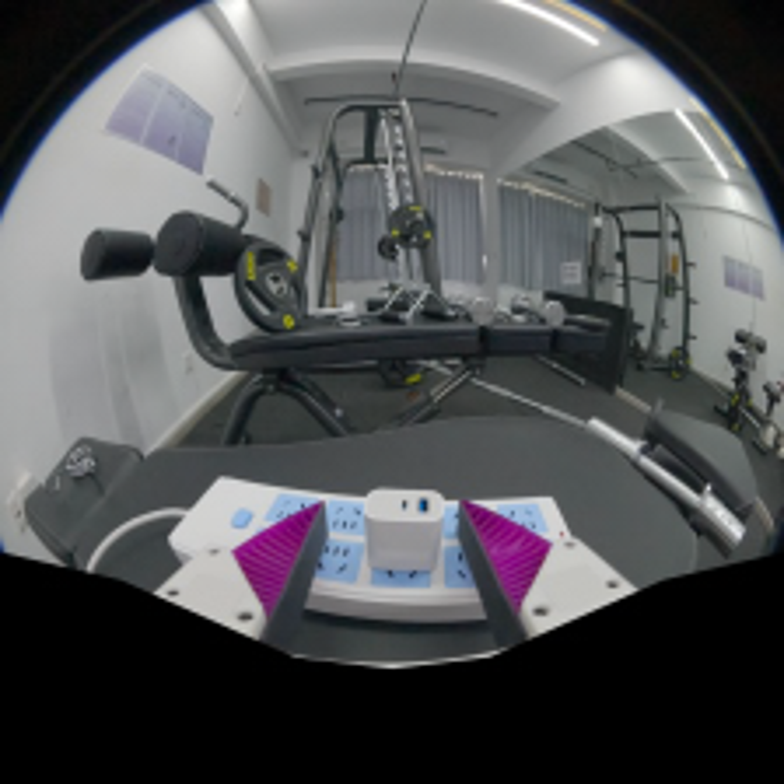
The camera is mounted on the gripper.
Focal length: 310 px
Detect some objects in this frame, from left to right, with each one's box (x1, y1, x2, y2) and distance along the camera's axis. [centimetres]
black weight bench: [80, 214, 606, 444]; 44.6 cm
white power strip: [168, 480, 570, 623]; 20.3 cm
black weight plate: [234, 242, 301, 332]; 68.9 cm
gray curtain: [336, 168, 483, 284]; 400.0 cm
white charger: [364, 490, 444, 570]; 15.3 cm
black weight plate: [378, 360, 424, 388]; 205.7 cm
black weight plate: [378, 234, 399, 262]; 321.2 cm
black weight plate: [388, 206, 434, 248]; 185.9 cm
dumbbell: [466, 298, 497, 326]; 79.3 cm
gray curtain: [500, 186, 588, 294]; 417.4 cm
dumbbell: [511, 298, 567, 326]; 79.3 cm

